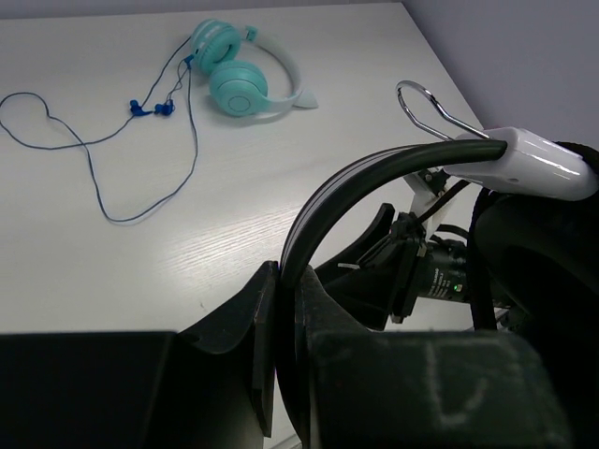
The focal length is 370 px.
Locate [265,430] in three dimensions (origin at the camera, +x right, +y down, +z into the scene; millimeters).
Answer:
(-9, 49, 88)

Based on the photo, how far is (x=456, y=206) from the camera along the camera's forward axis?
66.3 centimetres

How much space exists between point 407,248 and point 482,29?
65.7cm

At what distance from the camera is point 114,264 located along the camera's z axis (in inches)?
17.84

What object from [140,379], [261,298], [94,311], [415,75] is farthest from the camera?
[415,75]

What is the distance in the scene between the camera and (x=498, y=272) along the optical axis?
0.164 meters

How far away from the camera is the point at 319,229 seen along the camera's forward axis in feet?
0.372

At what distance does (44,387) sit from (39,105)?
1.995 ft

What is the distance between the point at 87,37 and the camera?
0.563 meters

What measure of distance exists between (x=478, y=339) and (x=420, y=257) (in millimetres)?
296

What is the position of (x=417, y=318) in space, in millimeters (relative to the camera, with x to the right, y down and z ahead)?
(176, 135, 554)

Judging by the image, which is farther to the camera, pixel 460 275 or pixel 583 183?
pixel 460 275

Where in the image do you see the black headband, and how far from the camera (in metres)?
(314, 224), 0.113 metres

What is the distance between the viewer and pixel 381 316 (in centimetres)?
34.8

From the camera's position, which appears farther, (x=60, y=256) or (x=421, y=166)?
(x=60, y=256)

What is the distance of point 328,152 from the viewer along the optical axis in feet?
2.040

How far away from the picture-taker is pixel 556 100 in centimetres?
65.9

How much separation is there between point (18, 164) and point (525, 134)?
55.8cm

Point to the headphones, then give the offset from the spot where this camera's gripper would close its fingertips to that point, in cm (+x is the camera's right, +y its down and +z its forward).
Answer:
(529,161), offset (7.8, -3.8, -3.5)
